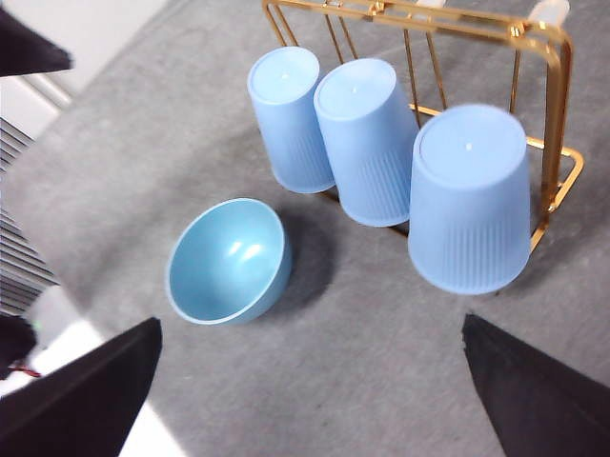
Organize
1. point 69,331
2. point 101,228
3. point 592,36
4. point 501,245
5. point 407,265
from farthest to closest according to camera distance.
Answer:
point 101,228, point 69,331, point 592,36, point 407,265, point 501,245

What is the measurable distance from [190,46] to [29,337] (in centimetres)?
47.6

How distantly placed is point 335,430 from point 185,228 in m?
0.281

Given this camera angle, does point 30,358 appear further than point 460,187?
Yes

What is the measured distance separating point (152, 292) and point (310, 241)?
18.8 centimetres

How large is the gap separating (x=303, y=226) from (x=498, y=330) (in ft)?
1.069

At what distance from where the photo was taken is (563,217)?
13.01 inches

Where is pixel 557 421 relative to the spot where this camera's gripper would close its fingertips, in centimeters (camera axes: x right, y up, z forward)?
(4.6, -0.8, -4.1)

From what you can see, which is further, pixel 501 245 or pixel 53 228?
pixel 53 228

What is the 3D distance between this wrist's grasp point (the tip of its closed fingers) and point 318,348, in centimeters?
24.9

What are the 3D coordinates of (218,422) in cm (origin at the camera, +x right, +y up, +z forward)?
(-8.0, -16.6, 36.7)

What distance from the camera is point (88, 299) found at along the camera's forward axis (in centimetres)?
50.4

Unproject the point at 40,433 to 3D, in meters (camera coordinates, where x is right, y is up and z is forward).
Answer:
(-0.048, -0.037, 0.076)

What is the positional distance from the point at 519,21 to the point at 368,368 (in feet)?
0.831

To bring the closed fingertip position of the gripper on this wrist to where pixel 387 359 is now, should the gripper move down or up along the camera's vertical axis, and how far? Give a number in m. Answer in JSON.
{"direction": "down", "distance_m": 0.073}

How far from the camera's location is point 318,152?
1.125 ft

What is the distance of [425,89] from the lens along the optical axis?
1.468 ft

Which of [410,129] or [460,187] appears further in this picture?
[410,129]

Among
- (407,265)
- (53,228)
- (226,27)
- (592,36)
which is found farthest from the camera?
(226,27)

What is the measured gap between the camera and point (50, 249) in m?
0.581

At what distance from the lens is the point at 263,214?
39.5 cm

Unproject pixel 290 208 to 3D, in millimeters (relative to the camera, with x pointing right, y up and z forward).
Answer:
(-23, 20, 447)

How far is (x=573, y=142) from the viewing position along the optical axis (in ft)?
1.165

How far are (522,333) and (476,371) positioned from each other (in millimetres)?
223

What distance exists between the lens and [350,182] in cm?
31.7

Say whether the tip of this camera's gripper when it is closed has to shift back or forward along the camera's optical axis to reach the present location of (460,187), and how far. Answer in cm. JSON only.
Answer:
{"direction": "forward", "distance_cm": 9.4}

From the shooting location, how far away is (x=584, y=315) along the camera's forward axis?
29.5cm
